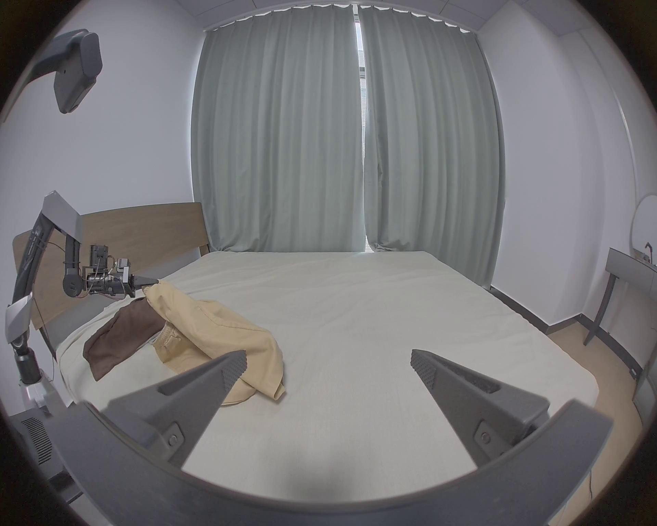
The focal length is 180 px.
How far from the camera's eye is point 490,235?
1274 mm

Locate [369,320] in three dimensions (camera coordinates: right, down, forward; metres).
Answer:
(0.138, 0.190, 0.566)

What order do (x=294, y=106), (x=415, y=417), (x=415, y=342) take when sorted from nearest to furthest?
(x=415, y=417) → (x=415, y=342) → (x=294, y=106)

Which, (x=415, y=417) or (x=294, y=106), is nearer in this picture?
(x=415, y=417)

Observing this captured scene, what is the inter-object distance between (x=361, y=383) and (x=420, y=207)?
1.396 m

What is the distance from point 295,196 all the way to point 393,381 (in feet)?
4.433

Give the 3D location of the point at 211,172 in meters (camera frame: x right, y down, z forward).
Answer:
(-1.009, -0.789, 1.272)

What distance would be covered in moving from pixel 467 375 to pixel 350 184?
1.405 metres

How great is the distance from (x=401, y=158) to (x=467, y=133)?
27.31 inches

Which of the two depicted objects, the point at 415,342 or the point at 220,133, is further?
the point at 220,133

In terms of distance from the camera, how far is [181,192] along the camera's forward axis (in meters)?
1.184

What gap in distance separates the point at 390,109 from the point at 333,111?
17.30 inches

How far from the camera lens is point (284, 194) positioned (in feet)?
4.416

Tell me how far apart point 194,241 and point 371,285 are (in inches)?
56.65

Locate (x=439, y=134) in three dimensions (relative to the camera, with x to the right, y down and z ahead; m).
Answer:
(0.907, -1.047, 1.090)

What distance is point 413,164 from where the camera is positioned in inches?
46.48

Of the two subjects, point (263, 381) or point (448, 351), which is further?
point (448, 351)

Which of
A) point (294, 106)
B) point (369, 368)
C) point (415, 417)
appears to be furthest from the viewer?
point (294, 106)

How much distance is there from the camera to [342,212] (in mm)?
1373

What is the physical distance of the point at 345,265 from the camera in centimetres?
110.1

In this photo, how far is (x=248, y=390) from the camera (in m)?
0.305

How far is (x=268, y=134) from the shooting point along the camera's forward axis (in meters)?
1.189

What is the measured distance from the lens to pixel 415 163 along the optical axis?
117.8 centimetres
